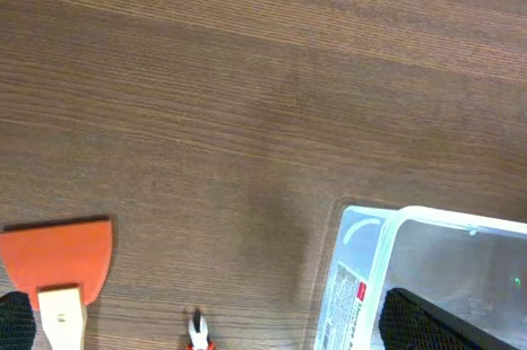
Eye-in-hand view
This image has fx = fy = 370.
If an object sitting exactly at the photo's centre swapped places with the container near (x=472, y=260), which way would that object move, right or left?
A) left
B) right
B) right
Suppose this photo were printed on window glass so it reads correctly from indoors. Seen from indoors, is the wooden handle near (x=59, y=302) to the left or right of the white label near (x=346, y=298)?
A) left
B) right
A) left
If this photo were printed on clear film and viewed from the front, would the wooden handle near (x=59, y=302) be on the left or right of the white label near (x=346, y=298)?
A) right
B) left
B) left
